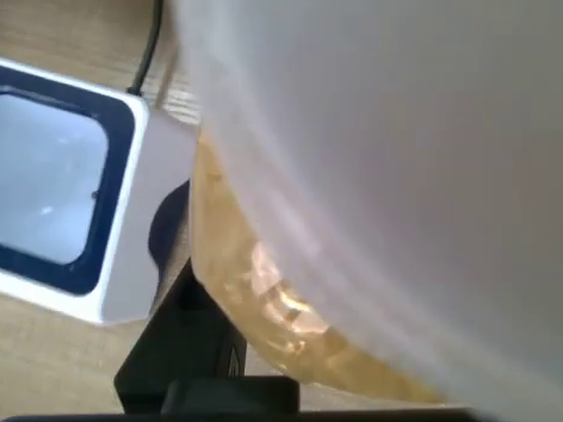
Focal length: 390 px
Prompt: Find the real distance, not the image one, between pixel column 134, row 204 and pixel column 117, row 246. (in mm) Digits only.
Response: 19

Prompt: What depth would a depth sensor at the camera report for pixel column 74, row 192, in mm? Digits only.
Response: 167

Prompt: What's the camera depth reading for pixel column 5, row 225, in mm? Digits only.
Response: 170

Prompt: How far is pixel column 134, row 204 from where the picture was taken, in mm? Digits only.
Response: 177

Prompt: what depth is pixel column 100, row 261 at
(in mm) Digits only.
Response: 172

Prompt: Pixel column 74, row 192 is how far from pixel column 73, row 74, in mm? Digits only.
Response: 111

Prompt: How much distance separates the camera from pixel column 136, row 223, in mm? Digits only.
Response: 183

